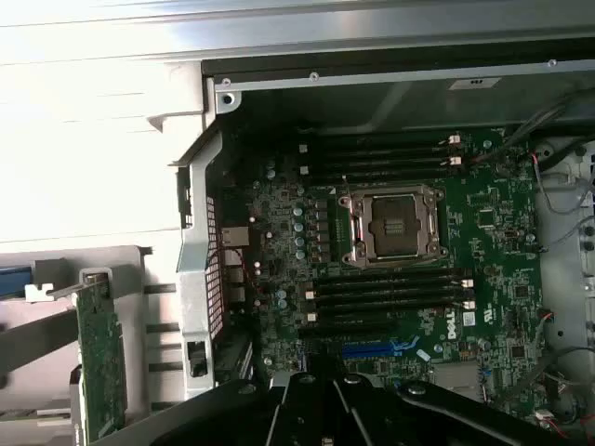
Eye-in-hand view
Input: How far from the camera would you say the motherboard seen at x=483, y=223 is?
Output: Depth: 355 mm.
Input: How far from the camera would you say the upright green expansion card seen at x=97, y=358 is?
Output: Depth: 305 mm.
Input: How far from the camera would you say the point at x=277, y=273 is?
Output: Depth: 351 mm.
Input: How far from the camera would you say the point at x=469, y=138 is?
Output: Depth: 357 mm.
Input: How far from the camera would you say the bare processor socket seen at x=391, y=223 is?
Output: Depth: 351 mm.
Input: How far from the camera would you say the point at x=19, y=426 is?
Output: Depth: 358 mm.
